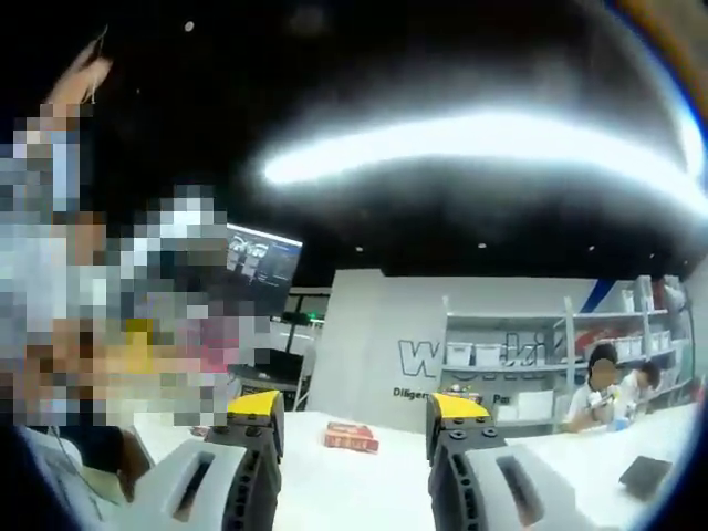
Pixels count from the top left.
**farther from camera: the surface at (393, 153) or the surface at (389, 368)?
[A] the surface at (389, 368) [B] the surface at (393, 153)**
A

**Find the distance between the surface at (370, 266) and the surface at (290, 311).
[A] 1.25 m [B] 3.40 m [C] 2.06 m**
C

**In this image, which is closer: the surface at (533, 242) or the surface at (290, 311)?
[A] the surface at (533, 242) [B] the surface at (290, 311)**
A

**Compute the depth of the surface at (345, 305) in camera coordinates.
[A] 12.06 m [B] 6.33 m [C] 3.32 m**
C

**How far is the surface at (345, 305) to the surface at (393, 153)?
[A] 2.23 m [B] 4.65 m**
A

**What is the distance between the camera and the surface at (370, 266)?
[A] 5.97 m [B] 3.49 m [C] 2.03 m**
B

